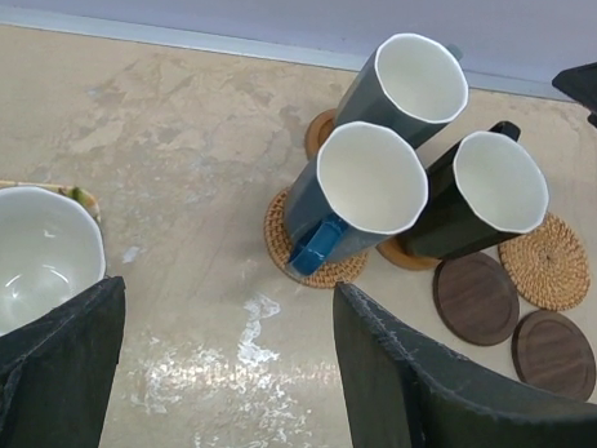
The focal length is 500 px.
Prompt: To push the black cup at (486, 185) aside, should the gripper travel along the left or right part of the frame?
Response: Right

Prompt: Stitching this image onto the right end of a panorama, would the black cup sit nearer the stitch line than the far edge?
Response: No

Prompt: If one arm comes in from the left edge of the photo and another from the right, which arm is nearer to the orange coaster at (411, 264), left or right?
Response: Right

